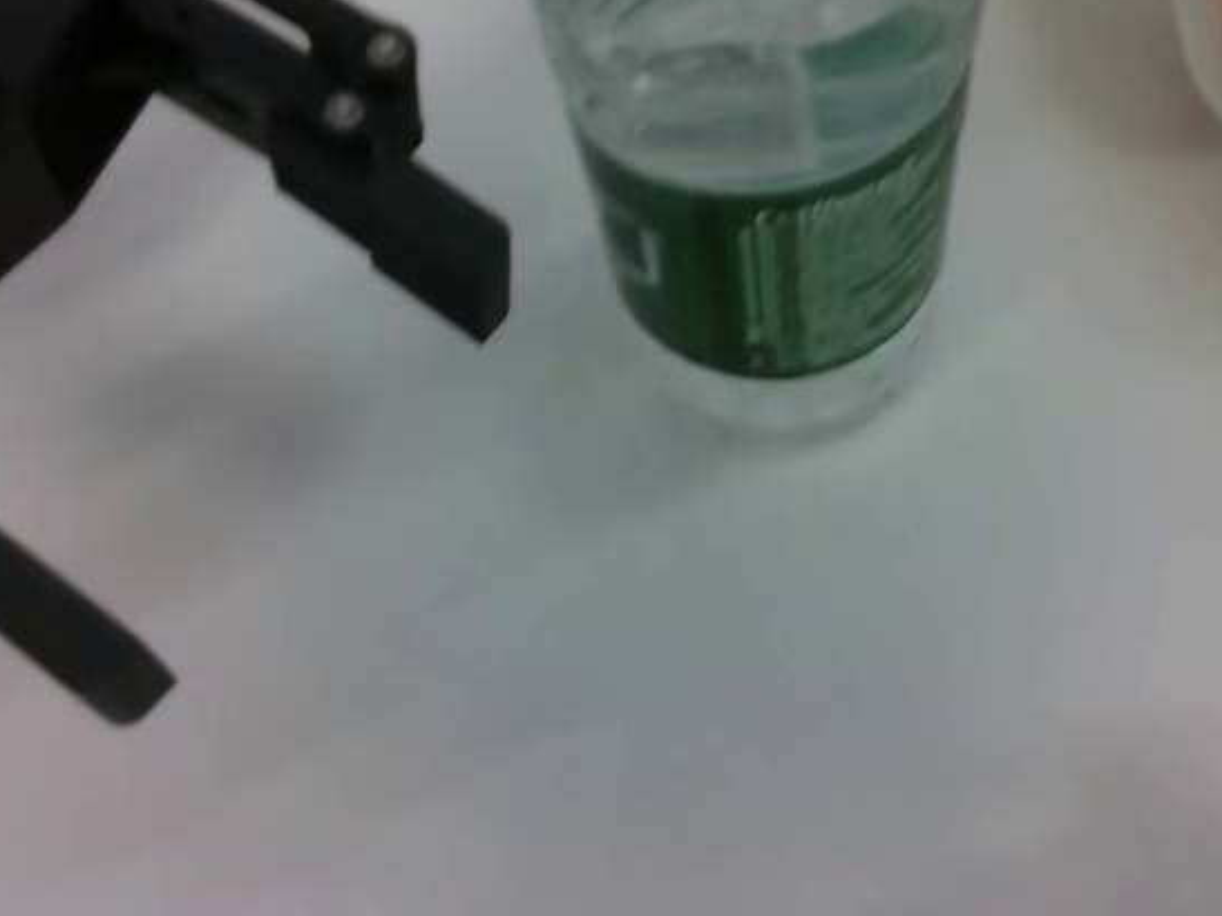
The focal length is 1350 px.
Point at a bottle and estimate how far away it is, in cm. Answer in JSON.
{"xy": [760, 10], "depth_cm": 15.7}
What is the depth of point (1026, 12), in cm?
29.2
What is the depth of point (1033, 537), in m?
0.237
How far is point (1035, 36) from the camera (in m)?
0.288
